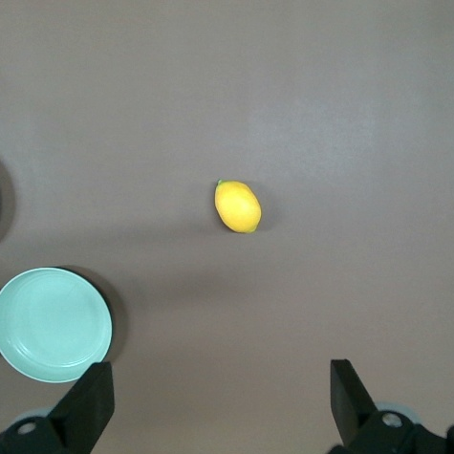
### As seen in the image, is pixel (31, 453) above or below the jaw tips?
below

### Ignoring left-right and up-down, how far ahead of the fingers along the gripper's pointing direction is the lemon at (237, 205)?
15.2 in

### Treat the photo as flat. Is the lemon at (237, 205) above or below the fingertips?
above

